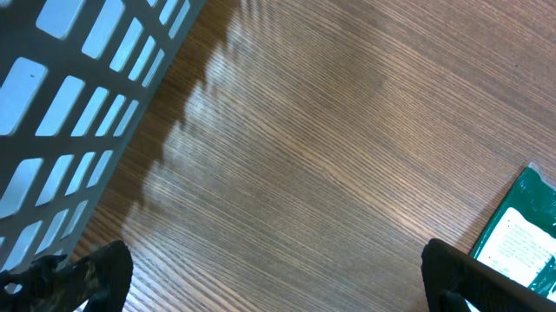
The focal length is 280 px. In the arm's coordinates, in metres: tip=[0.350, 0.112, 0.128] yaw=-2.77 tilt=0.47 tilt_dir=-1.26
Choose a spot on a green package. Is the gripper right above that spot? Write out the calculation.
Green package: at (514, 248)
Going straight down, the gripper lands at: (272, 198)
Gap right in the image ≈ 0.205 m
Gap up in the image ≈ -0.040 m
Image right, in the arm's axes = (cos(yaw), sin(yaw)) = (cos(-2.77), sin(-2.77)) = (-0.932, -0.363)
Image up, in the arm's axes = (-sin(yaw), cos(yaw)) = (0.363, -0.932)
Move = gap right × image right + gap up × image up = 0.205 × (-0.932, -0.363) + (-0.040) × (0.363, -0.932) = (-0.206, -0.037) m
Goal = tip + move = (0.350, 0.112) + (-0.206, -0.037) = (0.144, 0.075) m
Distance to move = √((-0.206)² + (-0.037)²) = 0.209 m
Lined up (within 0.02 m)? 0.209 ≥ 0.02, so no
